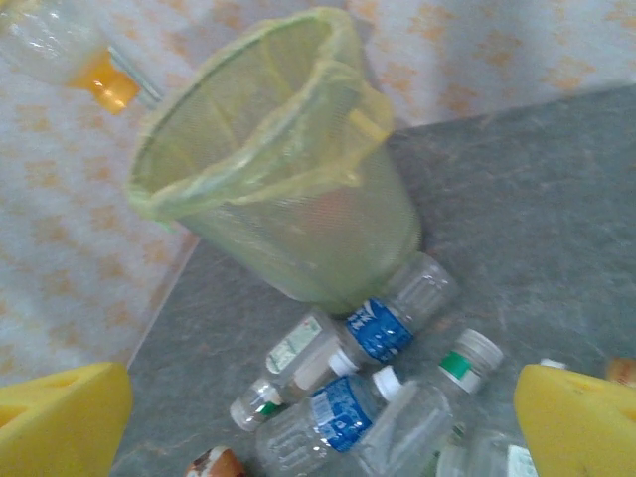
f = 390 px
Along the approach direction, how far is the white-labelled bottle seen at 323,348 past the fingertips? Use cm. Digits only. 27.2
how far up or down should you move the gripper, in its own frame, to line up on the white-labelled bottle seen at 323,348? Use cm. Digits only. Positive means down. 23.6
